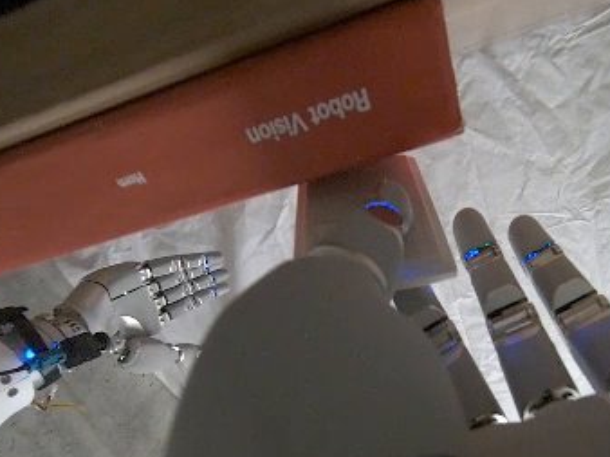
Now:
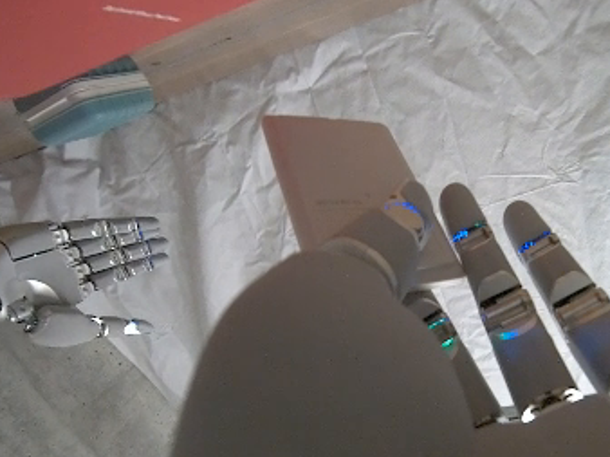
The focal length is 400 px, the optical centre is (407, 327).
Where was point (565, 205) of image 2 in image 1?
[579, 241]
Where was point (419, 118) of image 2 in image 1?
[445, 162]
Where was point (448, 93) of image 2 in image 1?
[472, 140]
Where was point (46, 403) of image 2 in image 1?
[87, 424]
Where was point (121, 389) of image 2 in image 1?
[152, 408]
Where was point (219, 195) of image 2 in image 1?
[256, 231]
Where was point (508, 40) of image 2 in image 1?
[527, 95]
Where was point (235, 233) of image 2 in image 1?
[269, 265]
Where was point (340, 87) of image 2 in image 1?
hidden
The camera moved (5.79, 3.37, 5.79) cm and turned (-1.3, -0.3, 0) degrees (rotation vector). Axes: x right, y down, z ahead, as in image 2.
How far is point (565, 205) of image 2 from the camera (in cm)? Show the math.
In image 1: (579, 241)
Lens distortion: small, but non-square pixels can throw off triangulation
Depth: about 79.5 cm
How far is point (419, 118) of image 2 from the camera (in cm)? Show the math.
In image 1: (445, 162)
Lens distortion: small, but non-square pixels can throw off triangulation
Depth: about 75.1 cm
